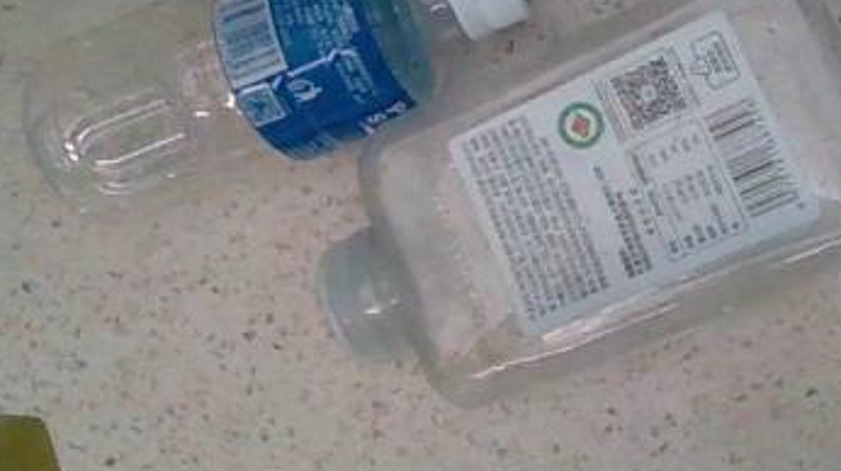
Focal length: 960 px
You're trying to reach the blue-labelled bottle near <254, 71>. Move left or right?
Left
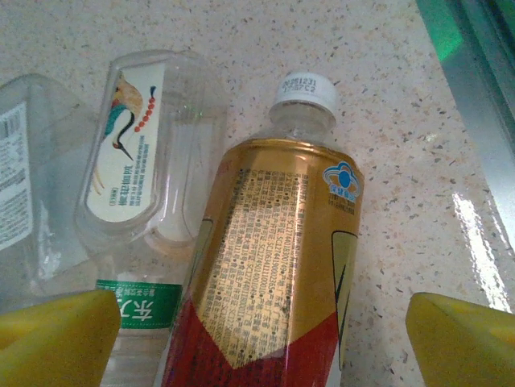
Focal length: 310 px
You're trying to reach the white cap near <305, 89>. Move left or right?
Right
